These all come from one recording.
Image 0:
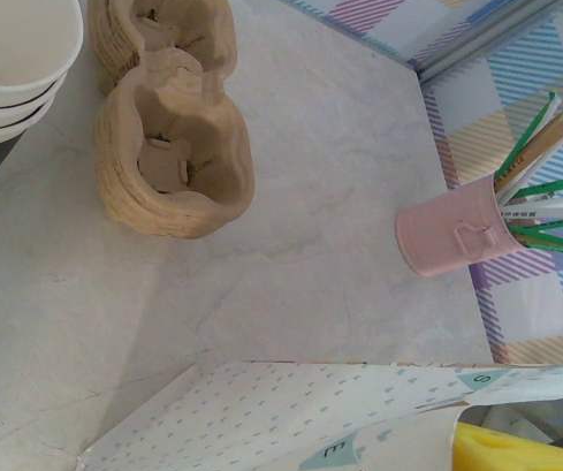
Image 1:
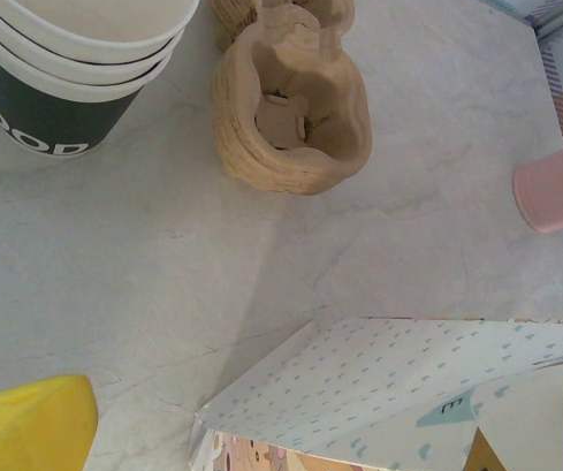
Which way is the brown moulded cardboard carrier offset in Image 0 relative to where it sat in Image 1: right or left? left
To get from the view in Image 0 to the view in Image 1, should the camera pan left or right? left
